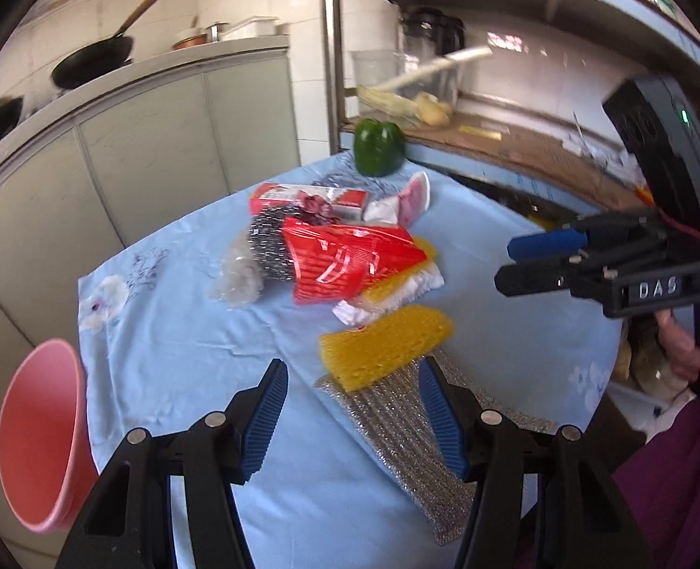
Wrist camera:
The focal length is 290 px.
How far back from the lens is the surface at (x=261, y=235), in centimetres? Estimated at 21.0 centimetres.
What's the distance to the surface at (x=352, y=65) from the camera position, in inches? 17.1 inches, roughly.
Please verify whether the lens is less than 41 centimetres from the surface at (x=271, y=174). no
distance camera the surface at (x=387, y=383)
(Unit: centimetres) Its depth is about 16.7 centimetres.
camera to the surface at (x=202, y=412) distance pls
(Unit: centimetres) Roughly 16.5 centimetres.
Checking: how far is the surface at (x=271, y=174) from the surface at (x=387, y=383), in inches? Estimated: 40.7 inches.
